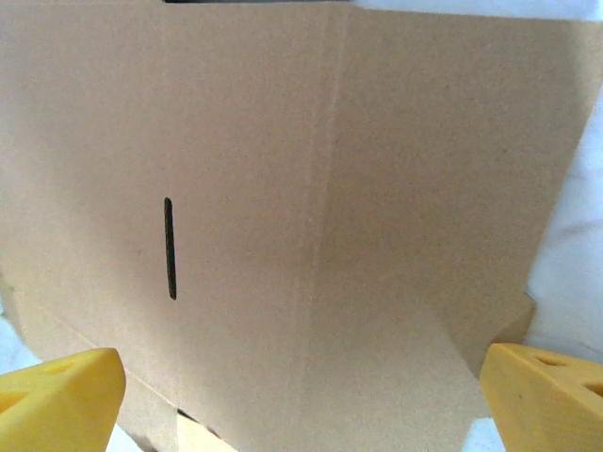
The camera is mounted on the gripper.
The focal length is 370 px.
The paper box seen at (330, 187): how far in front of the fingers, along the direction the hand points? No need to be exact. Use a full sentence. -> To be level with the paper box seen at (330, 187), the gripper must still advance 3 centimetres.
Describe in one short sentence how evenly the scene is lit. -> The lighting is uneven, with bright areas near the edges and soft shadows across the middle.
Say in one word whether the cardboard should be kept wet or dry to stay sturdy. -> Dry
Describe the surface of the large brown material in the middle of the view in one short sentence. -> It is plain and matte with a faintly speckled texture and straight crease lines.
